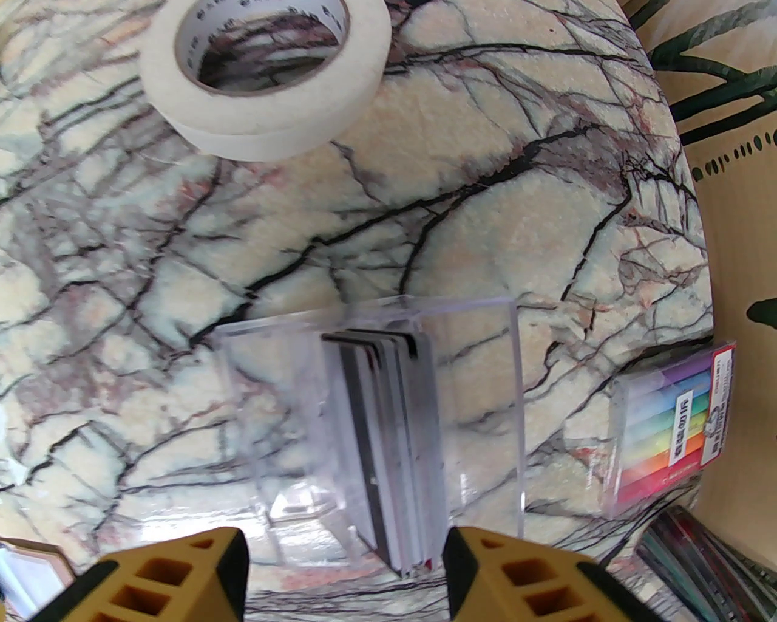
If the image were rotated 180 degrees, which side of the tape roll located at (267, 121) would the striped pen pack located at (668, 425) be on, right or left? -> left
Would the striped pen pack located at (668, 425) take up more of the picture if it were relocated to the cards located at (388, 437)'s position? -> yes
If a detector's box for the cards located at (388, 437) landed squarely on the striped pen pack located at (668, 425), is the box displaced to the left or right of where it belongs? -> right
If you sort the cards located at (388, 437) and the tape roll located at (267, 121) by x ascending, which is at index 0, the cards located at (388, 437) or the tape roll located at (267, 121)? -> the tape roll
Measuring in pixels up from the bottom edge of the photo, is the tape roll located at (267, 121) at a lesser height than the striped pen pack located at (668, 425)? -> no
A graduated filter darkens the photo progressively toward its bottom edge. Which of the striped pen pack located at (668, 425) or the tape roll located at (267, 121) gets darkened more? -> the striped pen pack
